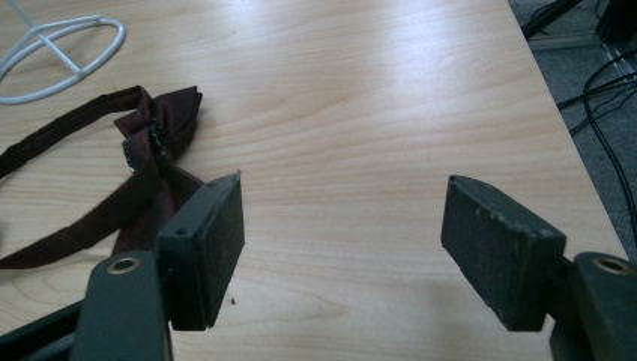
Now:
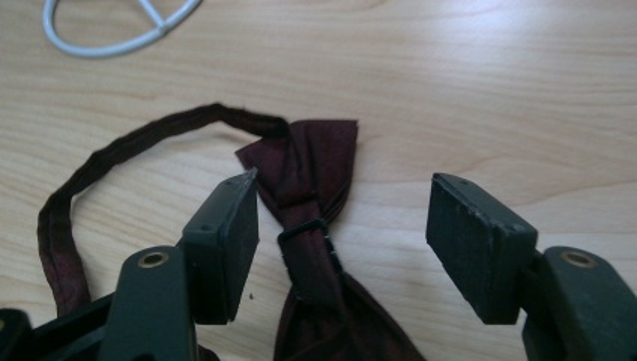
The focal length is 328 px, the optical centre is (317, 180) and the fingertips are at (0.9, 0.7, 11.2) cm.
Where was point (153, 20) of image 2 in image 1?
[72, 69]
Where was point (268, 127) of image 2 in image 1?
[133, 96]
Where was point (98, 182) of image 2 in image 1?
[16, 172]
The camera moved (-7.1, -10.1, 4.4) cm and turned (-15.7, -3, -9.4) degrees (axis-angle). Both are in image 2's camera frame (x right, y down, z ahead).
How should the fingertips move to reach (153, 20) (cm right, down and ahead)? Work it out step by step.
Match in image 1: (72, 69)
Lens distortion: small
With the camera's turn undone = (72, 69) rotated by (15.7, 3, 9.4) degrees = (92, -82)
Shift in y = -82 − 20 = -102 px
Pixels from centre = -82 − 180 = -262 px
Depth = (focal length × move down − pixels from centre × move ahead) / shift = (328 × (-10.1) − (-262) × 4.4) / (-102) = (-3312.8 − (-1152.8)) / (-102) = -2160 / (-102) = 21.2 cm
Right of the camera = (x − centre x) × depth / focal length = (153 − 317) × 21.2 / 328 = -10.6 cm
Down from the camera = (y − centre y) × depth / focal length = (20 − 180) × 21.2 / 328 = -10.3 cm
From the fingertips = (right, down, depth) − fingertips = (-10.6, -10.3, 21.2) − (0.9, 0.7, 11.2) = (-11.5, -11.0, 10.0) cm
Between the fingers? no
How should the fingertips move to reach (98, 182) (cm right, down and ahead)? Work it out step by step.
Match in image 1: (16, 172)
Lens distortion: small
With the camera's turn undone = (16, 172) rotated by (15.7, 3, 9.4) degrees = (41, 32)
Shift in y = 32 − 182 = -150 px
Pixels from centre = 32 − 180 = -148 px
Depth = (focal length × move down − pixels from centre × move ahead) / shift = (328 × (-10.1) − (-148) × 4.4) / (-150) = (-3312.8 − (-651.2)) / (-150) = -2661.6 / (-150) = 17.7 cm
Right of the camera ≈ -12.0 cm
Down from the camera ≈ 0.1 cm
From the fingertips = (right, down, depth) − fingertips = (-12.0, 0.1, 17.7) − (0.9, 0.7, 11.2) = (-12.9, -0.6, 6.5) cm
Between the fingers? no
